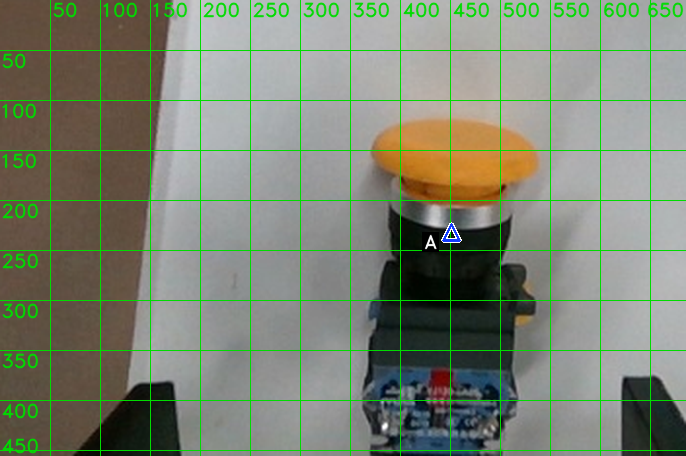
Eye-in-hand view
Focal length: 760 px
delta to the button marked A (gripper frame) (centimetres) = right by 1.1 / up by 2.9 / forward by 2.3
